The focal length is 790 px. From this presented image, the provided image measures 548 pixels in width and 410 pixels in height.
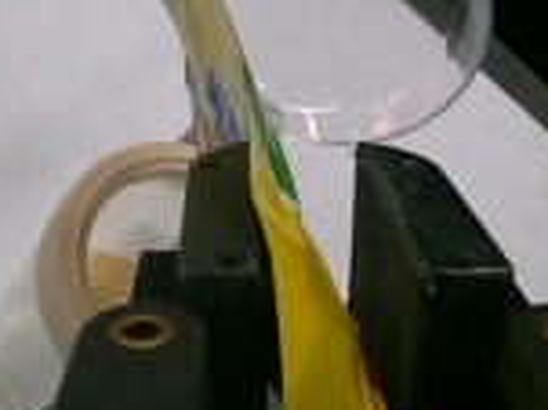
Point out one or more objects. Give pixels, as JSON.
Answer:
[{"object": "tan cup", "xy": [85, 255]}]

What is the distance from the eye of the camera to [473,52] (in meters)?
0.209

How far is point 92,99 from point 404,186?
0.863 ft

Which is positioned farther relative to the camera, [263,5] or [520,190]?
[520,190]

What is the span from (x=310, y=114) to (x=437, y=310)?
16.1 cm

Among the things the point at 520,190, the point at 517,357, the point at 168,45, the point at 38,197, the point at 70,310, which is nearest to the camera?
the point at 517,357

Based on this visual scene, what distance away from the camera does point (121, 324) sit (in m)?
0.076

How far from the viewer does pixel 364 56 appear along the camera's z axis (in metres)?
0.226

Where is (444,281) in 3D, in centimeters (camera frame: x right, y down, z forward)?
(1.7, 0.7, 7.8)

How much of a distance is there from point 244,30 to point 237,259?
0.498 ft

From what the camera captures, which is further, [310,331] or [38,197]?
[38,197]

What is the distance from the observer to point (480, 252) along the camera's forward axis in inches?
3.23

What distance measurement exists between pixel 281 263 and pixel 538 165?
1.313 feet

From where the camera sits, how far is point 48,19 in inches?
13.52

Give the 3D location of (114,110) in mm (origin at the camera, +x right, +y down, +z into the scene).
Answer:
(-70, -41, 340)

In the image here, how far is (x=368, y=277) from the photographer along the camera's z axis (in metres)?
0.097

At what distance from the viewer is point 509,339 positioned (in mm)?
77

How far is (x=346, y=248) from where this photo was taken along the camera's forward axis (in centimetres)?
36.9
